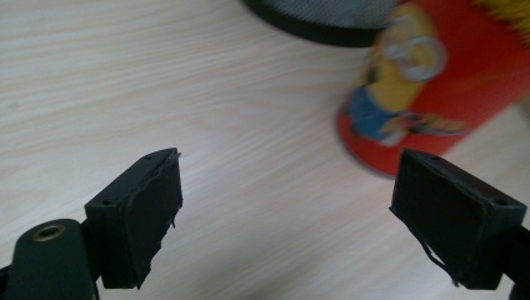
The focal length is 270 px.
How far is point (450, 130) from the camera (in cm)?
12.6
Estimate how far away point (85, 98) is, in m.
0.170
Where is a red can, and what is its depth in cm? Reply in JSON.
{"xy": [446, 74], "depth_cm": 10.9}
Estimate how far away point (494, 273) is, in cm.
6.2
